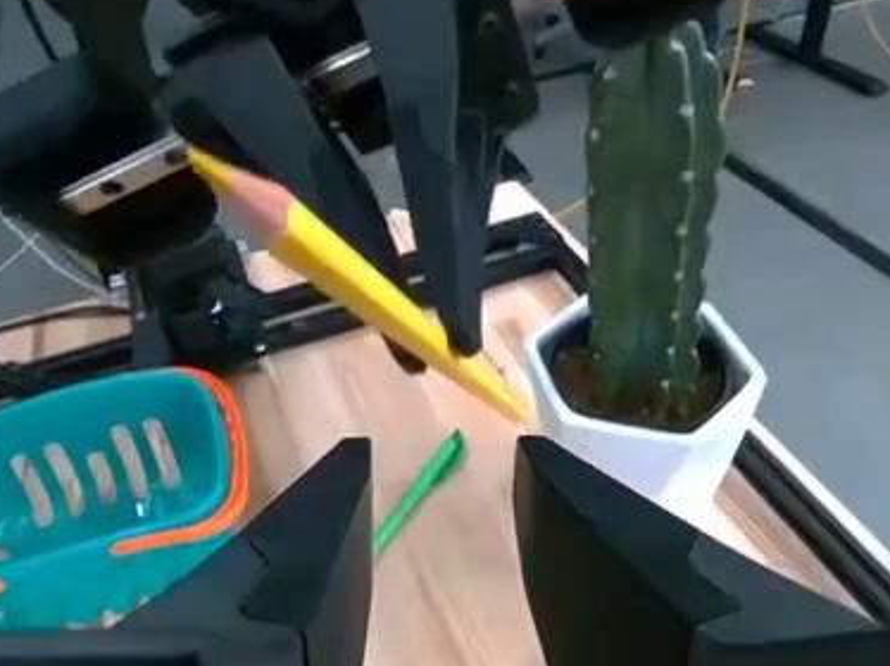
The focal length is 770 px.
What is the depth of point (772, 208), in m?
2.427
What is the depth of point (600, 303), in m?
0.445
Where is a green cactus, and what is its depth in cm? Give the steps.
Location: (648, 191)
Edges: (588, 215), (712, 215)
Size in the image = 712 - 588 = 124 px
Actual size ≈ 6.0 cm
Depth = focal length * actual size / size in the image = 770 * 6.0 / 124 = 37.3 cm
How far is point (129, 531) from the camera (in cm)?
47.4
